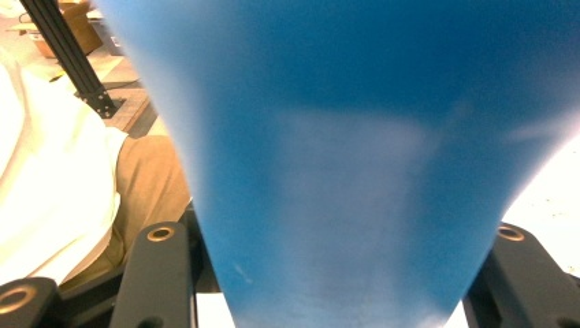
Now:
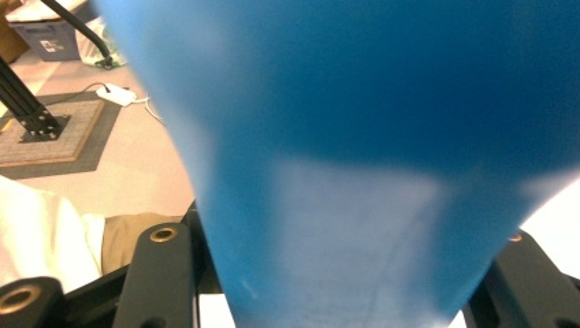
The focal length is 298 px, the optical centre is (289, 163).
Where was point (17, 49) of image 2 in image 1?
[92, 45]
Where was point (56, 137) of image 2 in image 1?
[110, 116]
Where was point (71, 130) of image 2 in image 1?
[124, 111]
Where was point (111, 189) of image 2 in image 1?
hidden
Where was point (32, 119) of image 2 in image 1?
[92, 98]
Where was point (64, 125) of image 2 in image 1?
[119, 106]
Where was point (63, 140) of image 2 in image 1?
[116, 119]
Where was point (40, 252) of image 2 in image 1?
[60, 138]
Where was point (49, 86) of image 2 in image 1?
[112, 75]
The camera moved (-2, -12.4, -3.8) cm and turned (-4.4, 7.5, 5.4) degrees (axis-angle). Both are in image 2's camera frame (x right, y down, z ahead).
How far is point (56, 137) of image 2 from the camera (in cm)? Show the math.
Same point in image 1: (110, 116)
Lens distortion: small
Corrected for the turn = (110, 116) rotated by (4.4, -7.5, -5.4) degrees = (44, 108)
Disparity in y = 108 - 137 = -29 px
Pixels from centre = 108 - 163 = -55 px
Depth = (focal length × move down - pixels from centre × move ahead) / disparity = (298 × (-12.4) - (-55) × (-3.8)) / (-29) = (-3695.2 - 209) / (-29) = -3904.2 / (-29) = 134.6 cm
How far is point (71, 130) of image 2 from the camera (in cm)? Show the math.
Same point in image 1: (124, 111)
Lens distortion: small
Corrected for the turn = (124, 111) rotated by (4.4, -7.5, -5.4) degrees = (60, 101)
Disparity in y = 101 - 130 = -29 px
Pixels from centre = 101 - 163 = -62 px
Depth = (focal length × move down - pixels from centre × move ahead) / disparity = (298 × (-12.4) - (-62) × (-3.8)) / (-29) = (-3695.2 - 235.6) / (-29) = -3930.8 / (-29) = 135.5 cm
